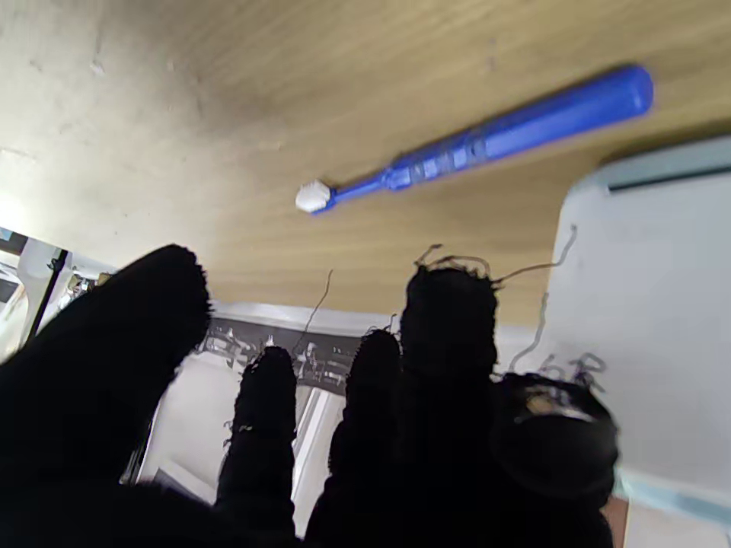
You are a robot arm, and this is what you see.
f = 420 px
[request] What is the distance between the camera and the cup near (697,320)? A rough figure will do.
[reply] The cup near (697,320) sits about 126 mm away.
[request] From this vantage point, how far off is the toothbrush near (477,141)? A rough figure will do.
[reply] Maybe 165 mm.
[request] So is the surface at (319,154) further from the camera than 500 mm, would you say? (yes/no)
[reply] No.
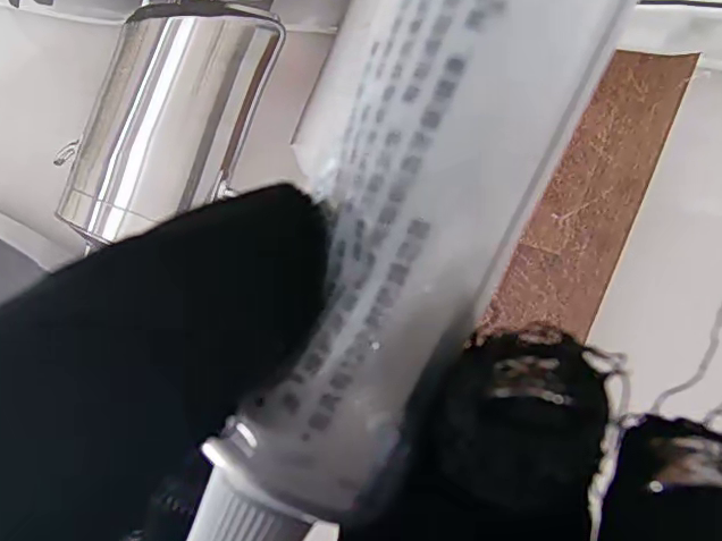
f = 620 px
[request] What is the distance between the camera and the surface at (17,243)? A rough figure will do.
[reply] The surface at (17,243) sits about 752 mm away.
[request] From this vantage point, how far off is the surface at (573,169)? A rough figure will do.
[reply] Maybe 426 mm.
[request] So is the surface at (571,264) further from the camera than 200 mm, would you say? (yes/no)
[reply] Yes.
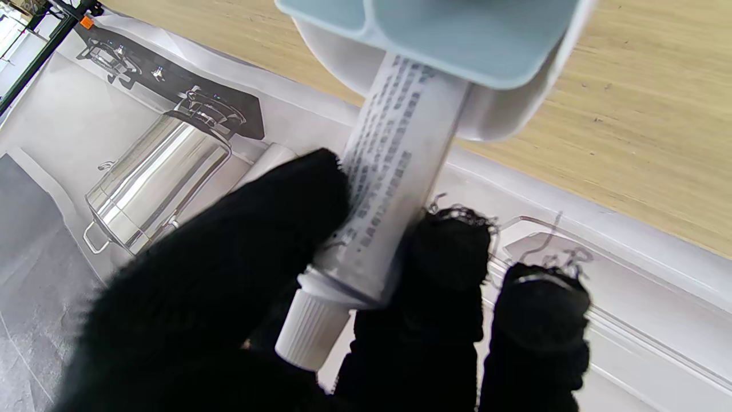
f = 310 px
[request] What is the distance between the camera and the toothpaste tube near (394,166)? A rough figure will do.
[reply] The toothpaste tube near (394,166) sits about 90 mm away.
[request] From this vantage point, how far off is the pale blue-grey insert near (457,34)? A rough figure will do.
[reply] Maybe 82 mm.
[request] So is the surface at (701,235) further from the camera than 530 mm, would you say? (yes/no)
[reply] No.
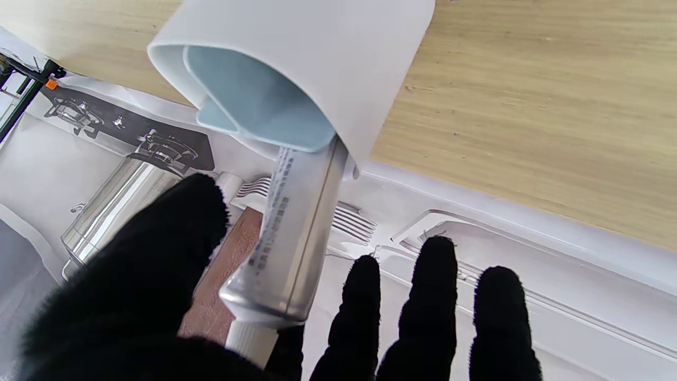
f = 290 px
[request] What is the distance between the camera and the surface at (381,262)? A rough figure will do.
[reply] The surface at (381,262) sits about 448 mm away.
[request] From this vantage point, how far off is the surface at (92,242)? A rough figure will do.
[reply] Maybe 579 mm.
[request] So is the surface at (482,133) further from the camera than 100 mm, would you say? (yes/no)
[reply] Yes.
